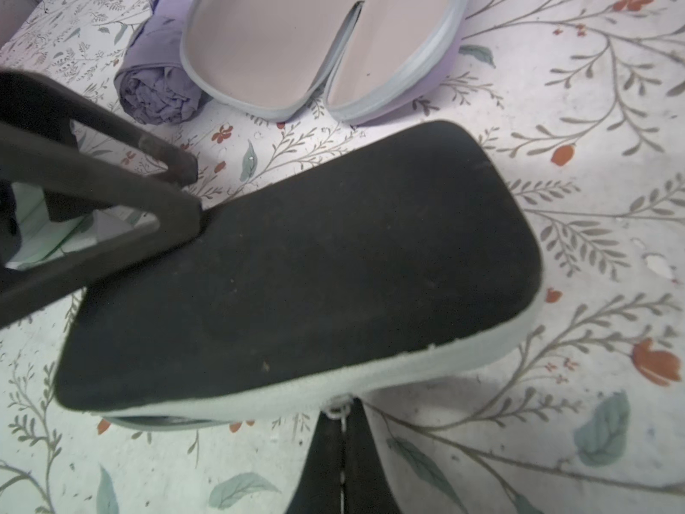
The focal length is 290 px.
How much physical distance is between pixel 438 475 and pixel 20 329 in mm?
270

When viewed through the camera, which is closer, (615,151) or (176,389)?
(176,389)

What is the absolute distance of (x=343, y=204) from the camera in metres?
0.114

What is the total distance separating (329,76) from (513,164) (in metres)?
0.124

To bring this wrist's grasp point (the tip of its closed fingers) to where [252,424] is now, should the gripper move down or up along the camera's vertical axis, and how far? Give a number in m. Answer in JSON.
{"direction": "down", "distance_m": 0.018}

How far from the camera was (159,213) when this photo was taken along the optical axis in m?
0.112

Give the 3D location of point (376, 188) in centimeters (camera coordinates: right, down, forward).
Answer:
(1.3, -2.5, 11.2)

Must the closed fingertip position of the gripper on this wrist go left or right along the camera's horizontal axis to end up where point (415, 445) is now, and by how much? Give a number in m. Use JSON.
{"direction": "right", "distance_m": 0.026}

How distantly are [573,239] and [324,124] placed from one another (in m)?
0.141

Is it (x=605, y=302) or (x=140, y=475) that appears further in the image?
(x=140, y=475)

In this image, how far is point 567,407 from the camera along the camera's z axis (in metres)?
0.096

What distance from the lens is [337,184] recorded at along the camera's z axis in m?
0.121

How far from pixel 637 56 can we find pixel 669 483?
6.36 inches

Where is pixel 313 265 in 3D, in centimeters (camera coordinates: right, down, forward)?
(-1.1, 0.3, 10.4)

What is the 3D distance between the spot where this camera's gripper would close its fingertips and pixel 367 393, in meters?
0.022

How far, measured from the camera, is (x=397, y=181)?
0.110 metres

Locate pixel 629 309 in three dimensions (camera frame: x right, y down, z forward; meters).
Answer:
(0.100, 0.017, 0.100)

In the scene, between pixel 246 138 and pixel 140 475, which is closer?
pixel 140 475

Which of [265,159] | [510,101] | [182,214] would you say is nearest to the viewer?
[182,214]

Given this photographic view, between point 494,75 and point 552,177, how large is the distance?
0.217 feet

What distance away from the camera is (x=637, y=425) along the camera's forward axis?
0.090m

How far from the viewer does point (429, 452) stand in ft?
0.338

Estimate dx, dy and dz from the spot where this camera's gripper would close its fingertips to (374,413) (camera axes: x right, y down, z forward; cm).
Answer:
(1.2, 0.8, 1.7)

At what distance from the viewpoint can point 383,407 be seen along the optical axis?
0.369 feet

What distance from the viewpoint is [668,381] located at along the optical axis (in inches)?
3.58

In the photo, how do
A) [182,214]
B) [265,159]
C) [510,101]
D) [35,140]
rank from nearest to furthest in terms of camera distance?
[35,140], [182,214], [510,101], [265,159]

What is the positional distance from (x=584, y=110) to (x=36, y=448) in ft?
1.042
